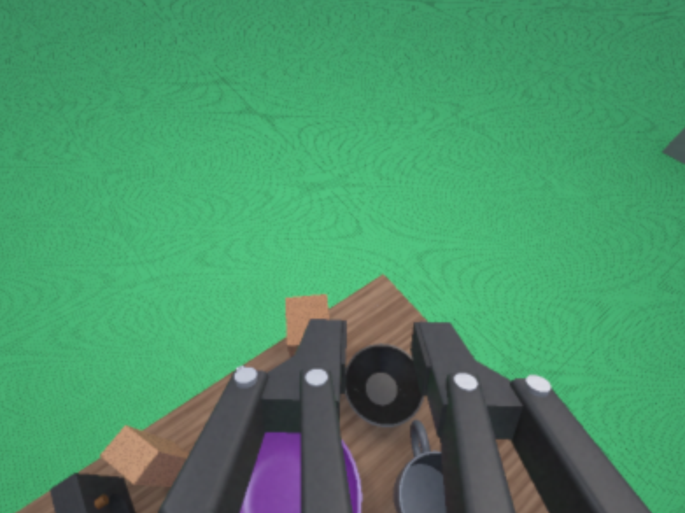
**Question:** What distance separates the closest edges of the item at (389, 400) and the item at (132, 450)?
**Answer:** 7 inches

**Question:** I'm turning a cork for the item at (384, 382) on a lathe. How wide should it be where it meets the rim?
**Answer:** 4 inches

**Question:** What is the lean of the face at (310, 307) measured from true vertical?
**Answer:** 90°

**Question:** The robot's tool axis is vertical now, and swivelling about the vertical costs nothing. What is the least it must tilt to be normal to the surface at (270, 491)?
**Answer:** 0°

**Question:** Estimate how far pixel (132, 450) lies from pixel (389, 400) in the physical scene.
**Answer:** 11 inches

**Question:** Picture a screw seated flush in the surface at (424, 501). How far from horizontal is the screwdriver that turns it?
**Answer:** 90°

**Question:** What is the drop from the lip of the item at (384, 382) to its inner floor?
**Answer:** 1 inch

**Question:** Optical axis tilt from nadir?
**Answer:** 35°

